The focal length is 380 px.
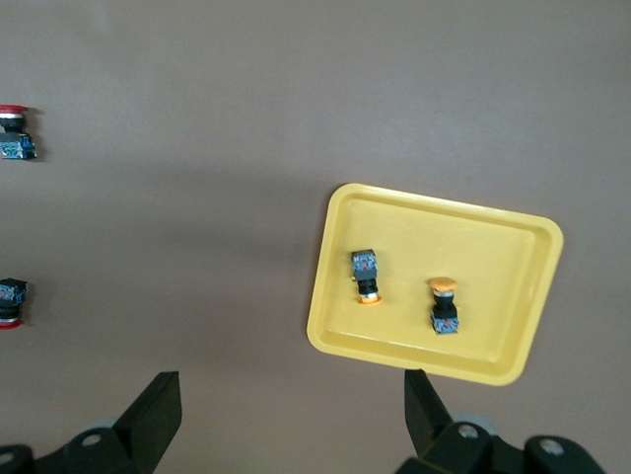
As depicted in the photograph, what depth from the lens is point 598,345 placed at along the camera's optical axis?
1.904ft

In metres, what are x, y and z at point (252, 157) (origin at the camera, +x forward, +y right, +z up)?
(0.566, -0.096, 0.120)

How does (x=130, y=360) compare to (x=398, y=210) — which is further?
(x=130, y=360)

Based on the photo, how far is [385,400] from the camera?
2.062 feet

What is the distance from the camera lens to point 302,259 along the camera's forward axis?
592mm

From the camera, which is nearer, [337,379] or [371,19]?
[371,19]

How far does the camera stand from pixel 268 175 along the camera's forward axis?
1.869ft

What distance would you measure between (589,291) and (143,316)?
2.300 ft

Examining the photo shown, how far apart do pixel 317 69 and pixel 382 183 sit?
0.184m

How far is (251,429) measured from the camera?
0.660 m

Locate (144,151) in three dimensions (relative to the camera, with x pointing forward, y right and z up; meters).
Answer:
(0.576, -0.263, 0.132)

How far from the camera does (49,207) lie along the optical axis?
60.5cm

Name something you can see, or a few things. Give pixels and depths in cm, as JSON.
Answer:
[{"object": "yellow tray", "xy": [493, 257], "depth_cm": 56.8}]

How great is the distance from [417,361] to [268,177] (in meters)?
0.361

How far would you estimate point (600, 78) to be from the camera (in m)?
0.508

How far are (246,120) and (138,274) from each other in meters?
0.303

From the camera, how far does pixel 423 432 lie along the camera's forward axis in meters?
0.123

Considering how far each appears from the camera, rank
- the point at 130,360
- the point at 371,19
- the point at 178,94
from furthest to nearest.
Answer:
the point at 130,360
the point at 178,94
the point at 371,19
